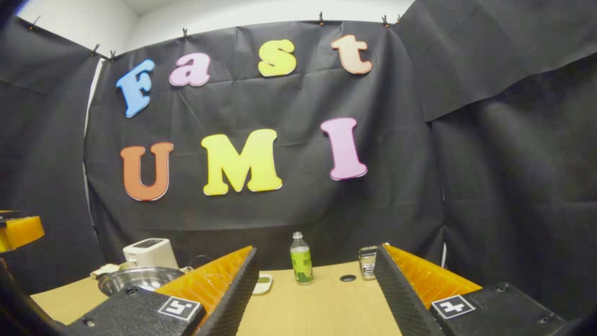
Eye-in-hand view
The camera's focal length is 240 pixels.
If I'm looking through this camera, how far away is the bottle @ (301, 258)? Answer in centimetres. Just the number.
67.3

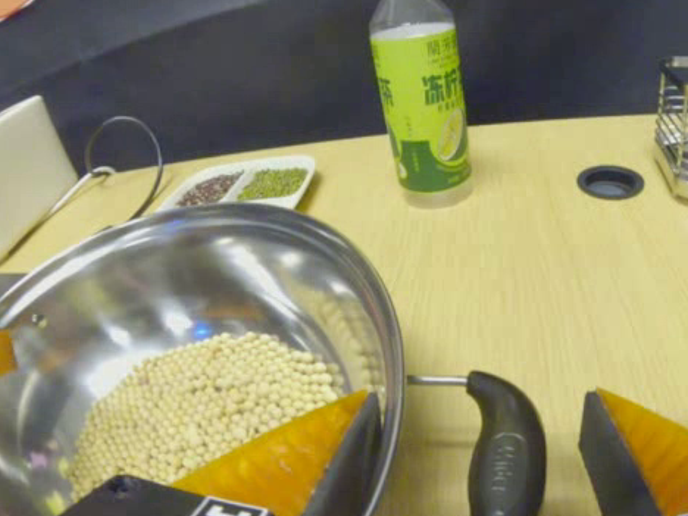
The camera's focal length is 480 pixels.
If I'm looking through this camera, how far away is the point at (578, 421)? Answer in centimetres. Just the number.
18.0

